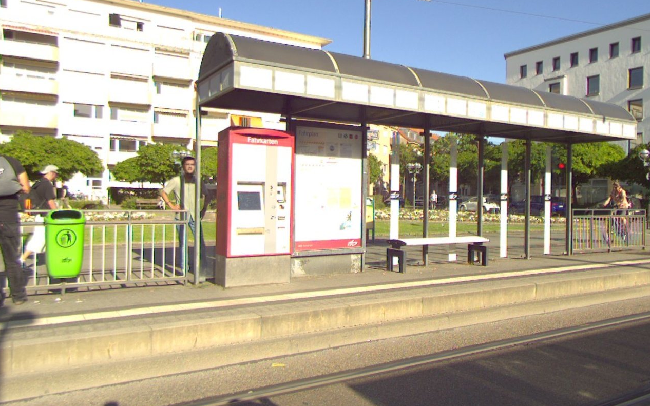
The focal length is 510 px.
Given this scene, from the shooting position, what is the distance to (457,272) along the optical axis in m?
7.27

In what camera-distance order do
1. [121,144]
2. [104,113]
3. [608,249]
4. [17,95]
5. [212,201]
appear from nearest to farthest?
1. [212,201]
2. [608,249]
3. [17,95]
4. [104,113]
5. [121,144]

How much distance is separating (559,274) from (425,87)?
319cm

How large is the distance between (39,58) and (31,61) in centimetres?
67

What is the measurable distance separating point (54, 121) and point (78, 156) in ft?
49.6

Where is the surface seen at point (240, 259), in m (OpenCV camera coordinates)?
(-1.06, 0.68, 6.35)

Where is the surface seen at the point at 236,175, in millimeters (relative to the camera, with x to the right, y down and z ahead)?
(-1095, -325, 6293)

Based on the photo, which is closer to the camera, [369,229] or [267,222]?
[267,222]

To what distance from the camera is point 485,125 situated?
30.4 ft

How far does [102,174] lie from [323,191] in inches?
1732

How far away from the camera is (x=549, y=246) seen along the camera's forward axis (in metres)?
11.9

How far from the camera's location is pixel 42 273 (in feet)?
18.6

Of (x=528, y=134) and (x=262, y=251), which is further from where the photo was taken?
(x=528, y=134)

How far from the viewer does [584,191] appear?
52543mm

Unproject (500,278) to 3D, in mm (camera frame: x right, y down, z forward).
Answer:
(2376, 977, 6844)

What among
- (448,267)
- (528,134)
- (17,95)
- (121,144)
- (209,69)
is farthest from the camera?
(121,144)

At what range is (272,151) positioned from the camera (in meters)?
6.49

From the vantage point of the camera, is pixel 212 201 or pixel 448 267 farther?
pixel 448 267

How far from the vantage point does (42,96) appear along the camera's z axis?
43.9 metres

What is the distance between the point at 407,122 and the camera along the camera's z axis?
27.4 ft

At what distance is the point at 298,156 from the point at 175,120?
45.9 meters

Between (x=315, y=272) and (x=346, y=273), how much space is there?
0.46m

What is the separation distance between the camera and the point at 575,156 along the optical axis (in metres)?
39.8
